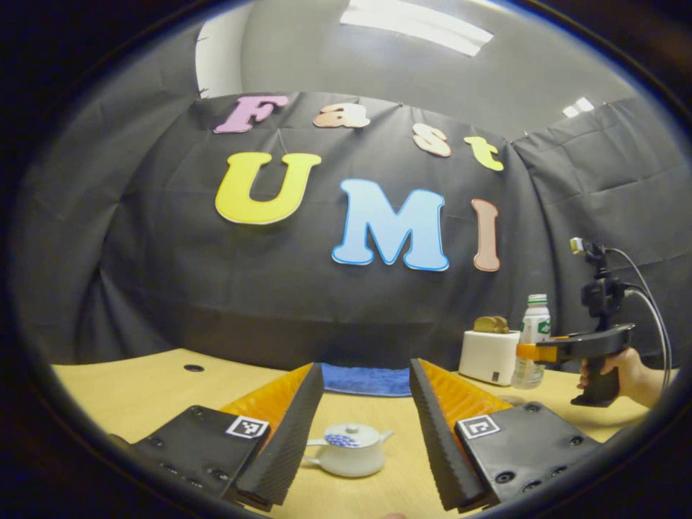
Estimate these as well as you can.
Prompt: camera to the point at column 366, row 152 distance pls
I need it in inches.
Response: 31.3 in from the camera.

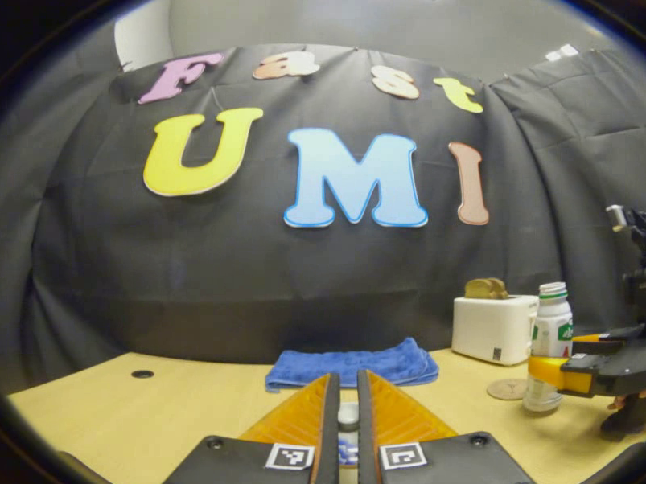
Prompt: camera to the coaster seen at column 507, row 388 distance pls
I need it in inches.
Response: 11.8 in from the camera.

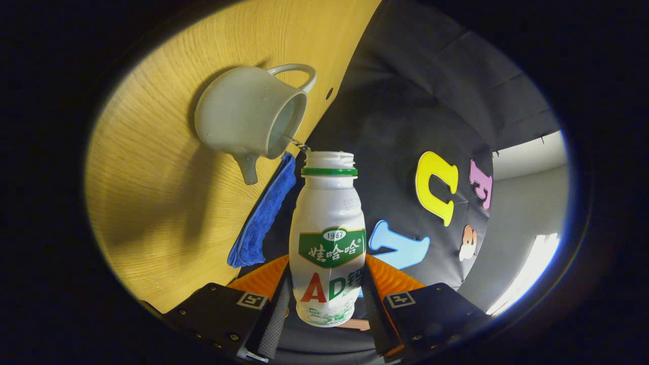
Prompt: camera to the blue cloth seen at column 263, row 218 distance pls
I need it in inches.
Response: 14.9 in from the camera.

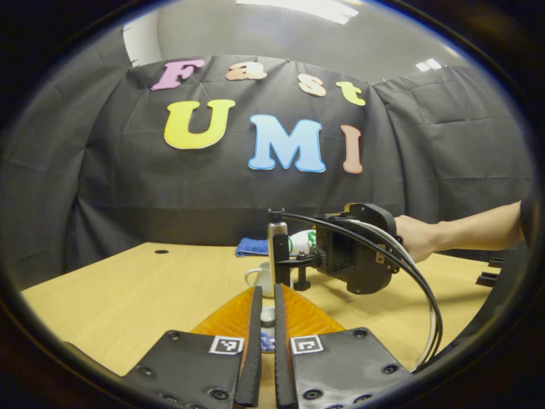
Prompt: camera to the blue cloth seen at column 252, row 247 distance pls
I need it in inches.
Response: 26.5 in from the camera.

